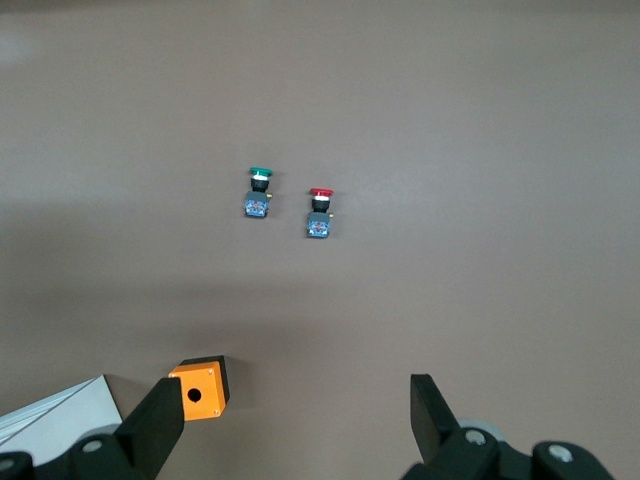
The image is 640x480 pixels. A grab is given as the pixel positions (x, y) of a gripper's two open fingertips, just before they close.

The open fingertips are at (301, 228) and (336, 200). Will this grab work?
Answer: Yes

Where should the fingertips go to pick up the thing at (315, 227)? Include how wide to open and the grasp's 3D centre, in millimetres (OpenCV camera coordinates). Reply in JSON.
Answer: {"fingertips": [[304, 211], [335, 214]], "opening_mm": 52, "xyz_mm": [-4, -47, 640]}

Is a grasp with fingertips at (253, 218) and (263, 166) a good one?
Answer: Yes

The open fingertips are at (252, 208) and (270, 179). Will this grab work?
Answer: No

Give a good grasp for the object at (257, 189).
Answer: [[245, 190], [277, 195]]

